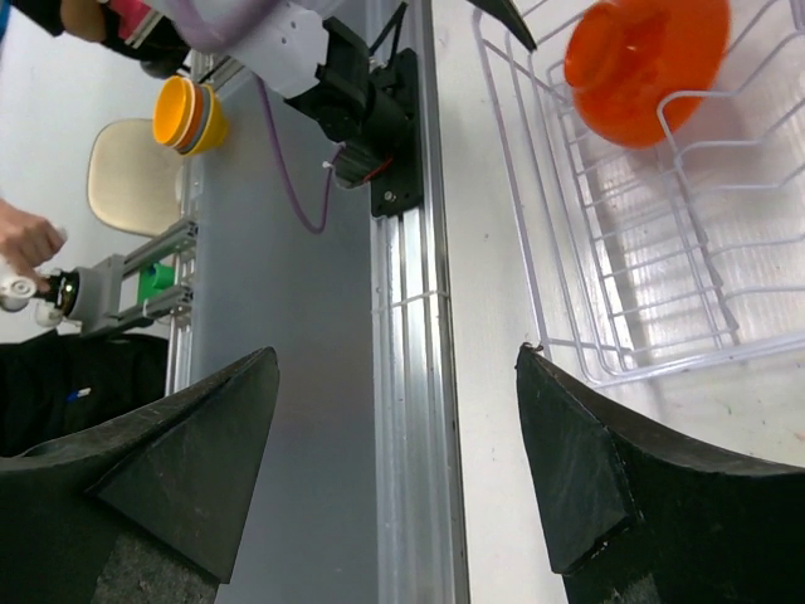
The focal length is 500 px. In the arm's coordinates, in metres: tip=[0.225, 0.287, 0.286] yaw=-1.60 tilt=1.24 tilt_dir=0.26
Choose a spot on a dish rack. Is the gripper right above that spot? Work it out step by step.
Dish rack: pixel (663, 251)
Spot straight below the gripper: (651, 402)
Error right in the image ≈ 0.022 m
Error up in the image ≈ 0.110 m
Image right, in the arm's axes = (cos(yaw), sin(yaw)) = (cos(-1.60), sin(-1.60)) = (-0.029, -1.000)
Image up, in the arm's axes = (-sin(yaw), cos(yaw)) = (1.000, -0.029)
Move = error right × image right + error up × image up = 0.022 × (-0.029, -1.000) + 0.110 × (1.000, -0.029) = (0.109, -0.025) m
Target = tip + move = (0.225, 0.287) + (0.109, -0.025) = (0.334, 0.262) m
Length of the move = √(0.109² + (-0.025)²) = 0.112 m
Lined up (within 0.02 m)? 0.112 ≥ 0.02, so no
